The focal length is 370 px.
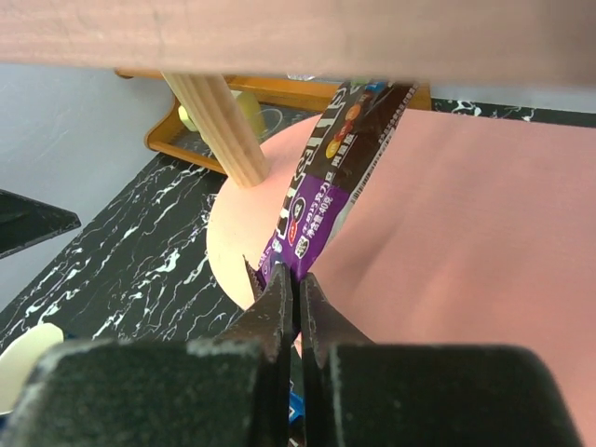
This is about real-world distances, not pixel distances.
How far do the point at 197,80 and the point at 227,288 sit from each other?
0.12 metres

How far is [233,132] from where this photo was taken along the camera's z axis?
9.10 inches

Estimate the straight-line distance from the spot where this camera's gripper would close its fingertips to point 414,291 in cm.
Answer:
6.1

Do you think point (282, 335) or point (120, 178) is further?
point (120, 178)

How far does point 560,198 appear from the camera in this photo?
0.18 meters

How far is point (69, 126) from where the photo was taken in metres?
0.61

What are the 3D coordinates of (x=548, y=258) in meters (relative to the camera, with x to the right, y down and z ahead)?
(0.111, 0.014, 0.163)

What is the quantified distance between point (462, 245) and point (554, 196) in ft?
0.17

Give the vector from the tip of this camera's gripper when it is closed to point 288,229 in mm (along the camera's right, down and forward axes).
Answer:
(-4, -19, 2)

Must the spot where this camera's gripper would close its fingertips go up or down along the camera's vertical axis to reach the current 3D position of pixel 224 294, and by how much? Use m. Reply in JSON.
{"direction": "down", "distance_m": 0.065}

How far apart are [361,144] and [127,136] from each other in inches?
26.49

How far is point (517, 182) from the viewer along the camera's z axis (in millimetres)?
191

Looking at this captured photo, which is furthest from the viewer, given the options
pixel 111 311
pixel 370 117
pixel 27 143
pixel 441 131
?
pixel 27 143

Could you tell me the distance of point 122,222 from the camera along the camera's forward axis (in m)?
0.62

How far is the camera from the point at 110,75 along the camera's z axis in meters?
0.64

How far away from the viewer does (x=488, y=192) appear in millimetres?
193

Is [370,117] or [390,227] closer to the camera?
[370,117]

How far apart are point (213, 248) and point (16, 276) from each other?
1.850 feet

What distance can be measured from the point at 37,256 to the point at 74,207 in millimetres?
103

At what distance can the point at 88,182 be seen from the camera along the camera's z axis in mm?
663

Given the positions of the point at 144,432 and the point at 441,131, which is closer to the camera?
the point at 144,432

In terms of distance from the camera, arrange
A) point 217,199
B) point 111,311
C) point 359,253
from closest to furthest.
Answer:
1. point 359,253
2. point 217,199
3. point 111,311

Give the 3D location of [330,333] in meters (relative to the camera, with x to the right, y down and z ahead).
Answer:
(0.006, 0.023, 0.080)

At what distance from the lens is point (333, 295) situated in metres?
0.18

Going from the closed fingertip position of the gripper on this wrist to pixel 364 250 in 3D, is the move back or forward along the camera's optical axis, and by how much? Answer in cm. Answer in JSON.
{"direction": "forward", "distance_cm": 4.4}

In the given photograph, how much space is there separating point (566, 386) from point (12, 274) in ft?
2.46

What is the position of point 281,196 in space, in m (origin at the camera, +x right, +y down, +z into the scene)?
(-0.013, -0.020, 0.245)
